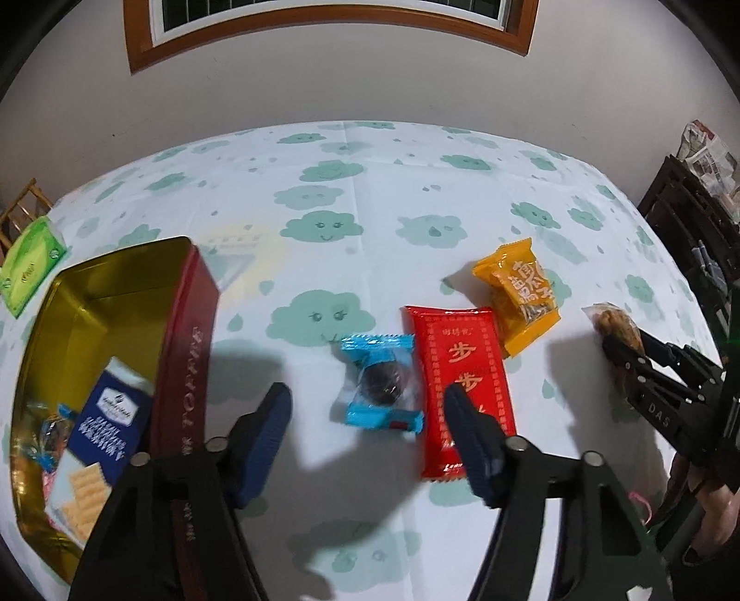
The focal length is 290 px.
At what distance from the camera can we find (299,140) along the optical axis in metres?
0.34

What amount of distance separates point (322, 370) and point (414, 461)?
0.246 feet

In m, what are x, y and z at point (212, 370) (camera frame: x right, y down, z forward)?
(-0.099, 0.035, 0.159)

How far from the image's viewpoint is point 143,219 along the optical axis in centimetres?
24.2

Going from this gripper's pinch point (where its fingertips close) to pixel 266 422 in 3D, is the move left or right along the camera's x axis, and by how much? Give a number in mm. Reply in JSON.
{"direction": "left", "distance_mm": 33}

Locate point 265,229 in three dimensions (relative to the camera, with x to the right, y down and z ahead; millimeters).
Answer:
(-91, -75, 231)

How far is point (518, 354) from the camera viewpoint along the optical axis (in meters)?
0.18

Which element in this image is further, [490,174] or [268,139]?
[268,139]

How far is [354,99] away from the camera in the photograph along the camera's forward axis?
0.84m

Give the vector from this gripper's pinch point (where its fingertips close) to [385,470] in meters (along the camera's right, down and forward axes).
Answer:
(0.009, 0.048, 0.005)

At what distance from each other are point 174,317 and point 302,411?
0.286 feet

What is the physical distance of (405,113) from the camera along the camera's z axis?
90.8cm

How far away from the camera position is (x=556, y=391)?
162 mm

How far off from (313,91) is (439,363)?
3.552ft

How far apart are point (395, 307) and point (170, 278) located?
0.17 metres

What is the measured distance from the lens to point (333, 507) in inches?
4.84

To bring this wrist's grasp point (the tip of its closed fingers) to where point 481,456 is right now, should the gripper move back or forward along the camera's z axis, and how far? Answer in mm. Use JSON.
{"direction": "back", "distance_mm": 60}

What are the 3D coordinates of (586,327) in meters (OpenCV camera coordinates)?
(0.187, 0.011, 0.193)

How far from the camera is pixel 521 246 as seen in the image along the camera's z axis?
189 millimetres

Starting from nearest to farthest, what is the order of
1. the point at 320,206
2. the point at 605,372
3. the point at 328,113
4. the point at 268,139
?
1. the point at 605,372
2. the point at 320,206
3. the point at 268,139
4. the point at 328,113

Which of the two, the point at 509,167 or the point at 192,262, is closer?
the point at 192,262

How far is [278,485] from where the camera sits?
0.13 metres

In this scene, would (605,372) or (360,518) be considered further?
(605,372)

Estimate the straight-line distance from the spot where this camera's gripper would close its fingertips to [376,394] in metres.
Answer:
0.01

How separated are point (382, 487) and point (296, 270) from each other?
158 millimetres

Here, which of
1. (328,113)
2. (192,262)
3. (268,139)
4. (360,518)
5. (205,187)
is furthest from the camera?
(328,113)

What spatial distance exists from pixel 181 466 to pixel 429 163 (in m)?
0.37
